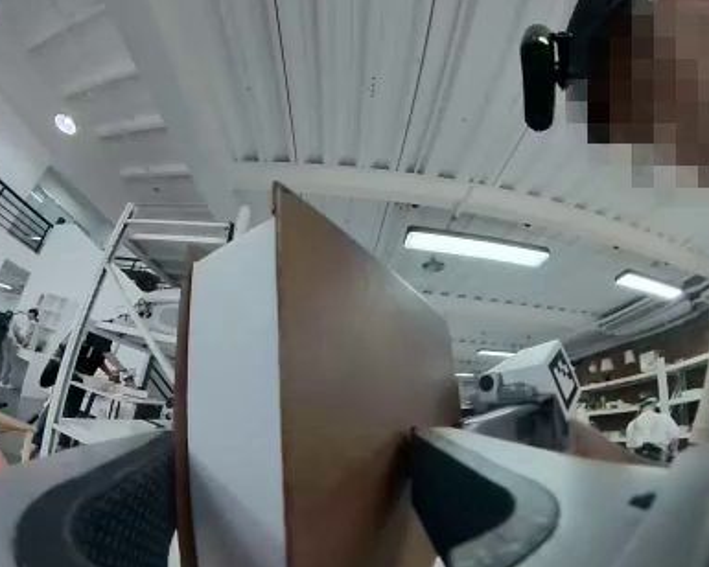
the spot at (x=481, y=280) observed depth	130.0 in
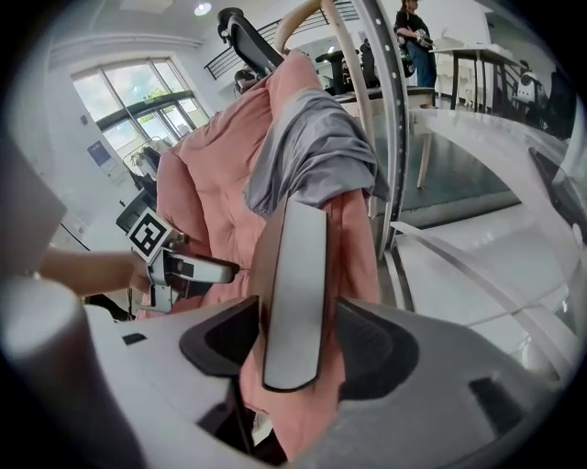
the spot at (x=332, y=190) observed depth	5.3 in
